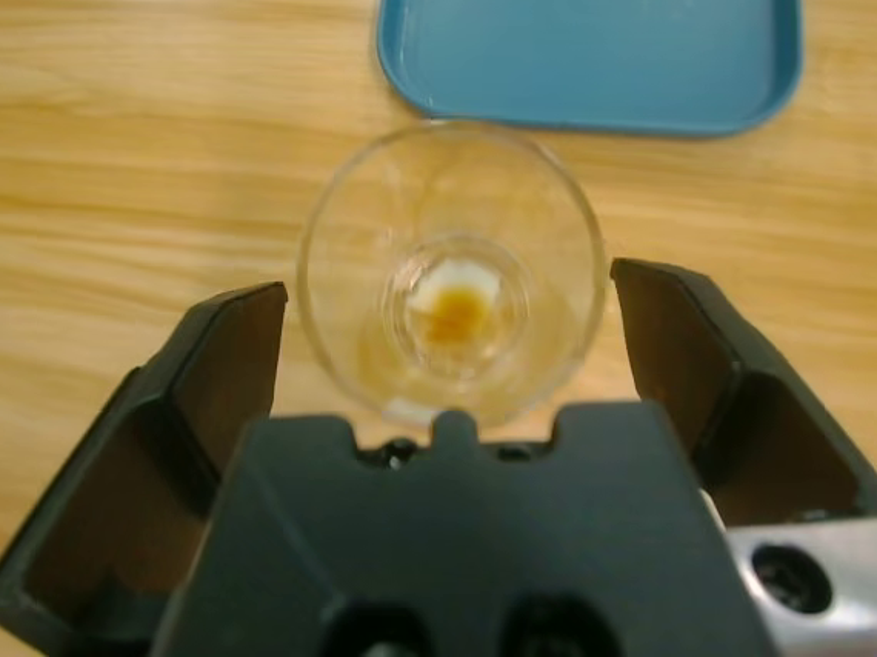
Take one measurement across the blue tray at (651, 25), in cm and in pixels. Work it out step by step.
Actual size ≈ 17.2 cm
Edges: (379, 26), (800, 26)
Size in pixels = 800 - 379 = 421 px
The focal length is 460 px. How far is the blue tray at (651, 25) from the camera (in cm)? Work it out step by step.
Distance = focal length × actual size / size in pixels = 460 × 17.2 / 421 = 18.8 cm
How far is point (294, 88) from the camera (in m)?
0.201
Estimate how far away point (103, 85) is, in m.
0.207
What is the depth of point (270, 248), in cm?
19.4
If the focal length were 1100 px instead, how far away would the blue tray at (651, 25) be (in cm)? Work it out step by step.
Distance = focal length × actual size / size in pixels = 1100 × 17.2 / 421 = 44.9 cm
